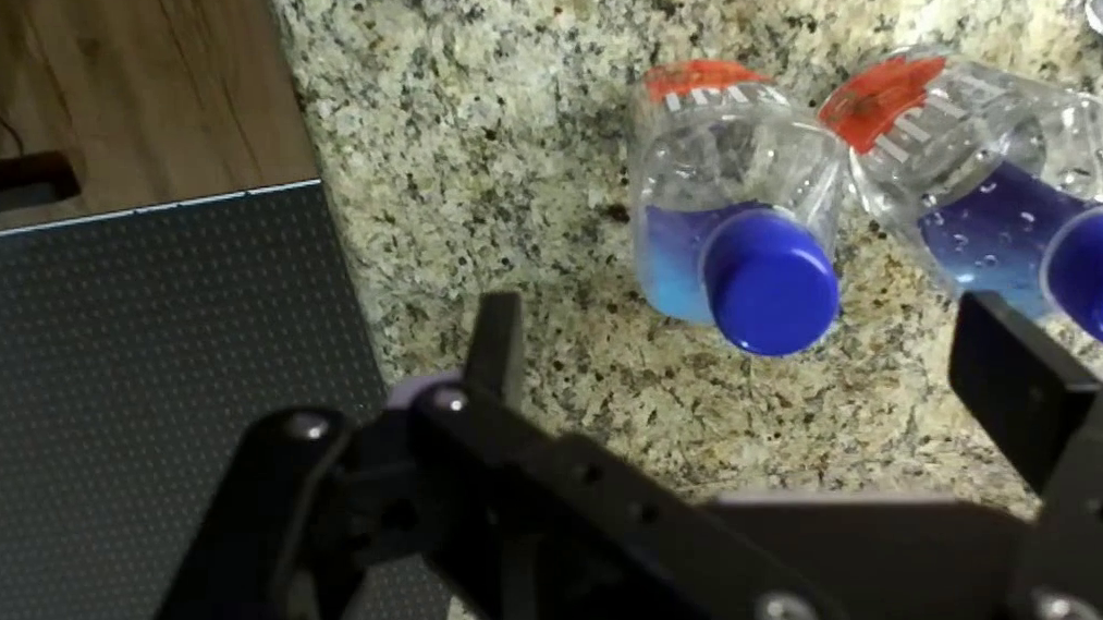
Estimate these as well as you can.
To grasp the blue cap at (766, 265), what opening width is needed (centimeters)?
3

i need the depth for the blue cap at (766, 265)
Measure in centimeters.
18

What distance separates the reddish label at (862, 110) from the camera (centimeters)?
30

